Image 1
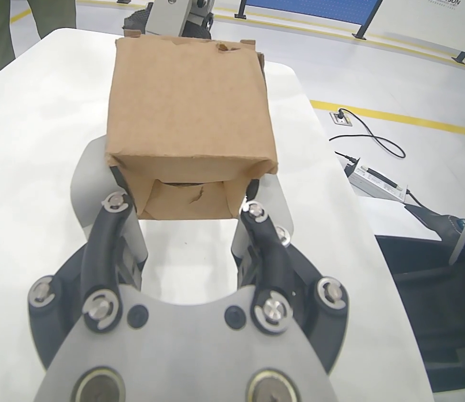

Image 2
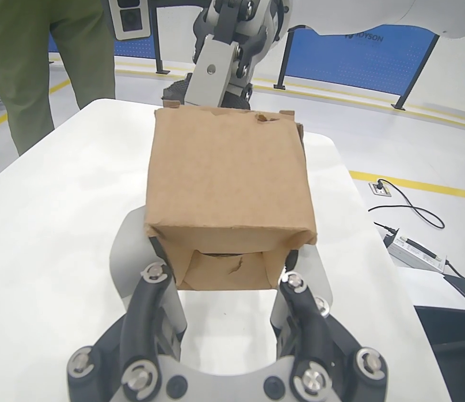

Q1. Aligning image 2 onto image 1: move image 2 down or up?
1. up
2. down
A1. 1

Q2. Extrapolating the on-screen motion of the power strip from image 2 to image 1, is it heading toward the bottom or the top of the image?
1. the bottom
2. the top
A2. 2

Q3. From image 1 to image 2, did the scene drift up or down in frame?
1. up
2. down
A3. 2

